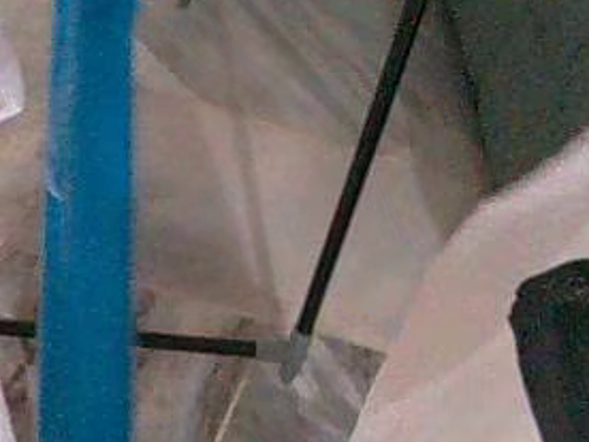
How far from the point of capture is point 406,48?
74.7 centimetres

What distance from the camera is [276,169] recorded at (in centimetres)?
103.0

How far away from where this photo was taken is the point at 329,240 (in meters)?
0.82

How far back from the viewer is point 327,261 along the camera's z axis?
838mm

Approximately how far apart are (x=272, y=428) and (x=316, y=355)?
3.83 inches

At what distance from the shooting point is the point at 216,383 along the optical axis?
85.6cm

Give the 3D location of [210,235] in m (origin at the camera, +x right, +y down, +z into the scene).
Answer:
(-0.094, 0.018, 0.949)

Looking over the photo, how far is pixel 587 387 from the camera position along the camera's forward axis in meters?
0.09

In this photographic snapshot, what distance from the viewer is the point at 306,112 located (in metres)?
1.10

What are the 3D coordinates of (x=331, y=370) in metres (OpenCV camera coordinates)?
(0.037, 0.157, 0.907)

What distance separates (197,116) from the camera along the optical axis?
3.398 feet

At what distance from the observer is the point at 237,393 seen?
2.820 ft

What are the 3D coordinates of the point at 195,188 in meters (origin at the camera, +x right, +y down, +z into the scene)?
(-0.114, -0.035, 0.977)
